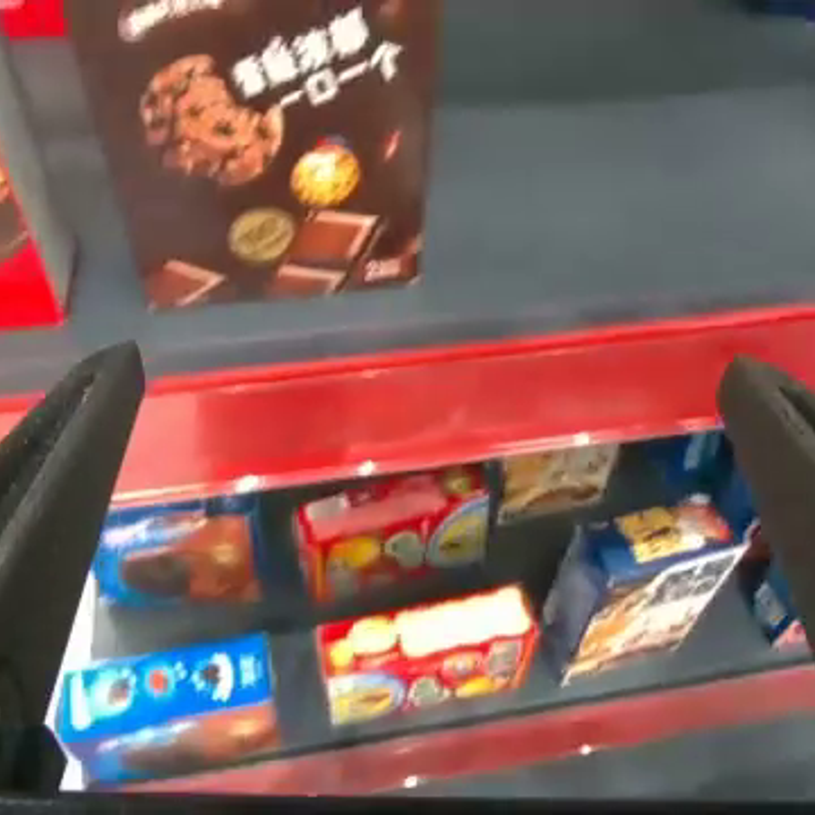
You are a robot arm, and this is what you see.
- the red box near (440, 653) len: 15 cm.
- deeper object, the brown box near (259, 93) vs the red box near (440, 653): The red box.
